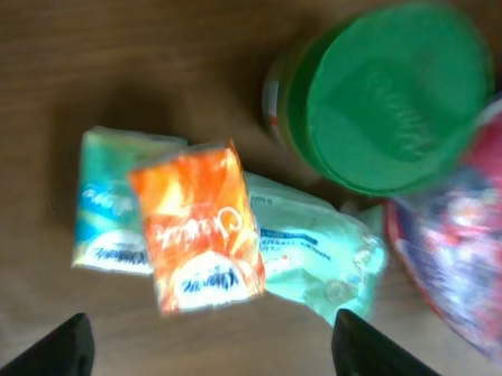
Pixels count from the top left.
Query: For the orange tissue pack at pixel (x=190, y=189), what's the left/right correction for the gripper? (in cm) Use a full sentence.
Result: The side-to-side move that centers the gripper on the orange tissue pack at pixel (x=190, y=189) is 1.1 cm to the left.
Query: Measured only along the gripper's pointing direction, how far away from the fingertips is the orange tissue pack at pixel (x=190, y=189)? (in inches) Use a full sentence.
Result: For the fingertips to be even with the orange tissue pack at pixel (x=190, y=189), the arm must advance 3.3 in.
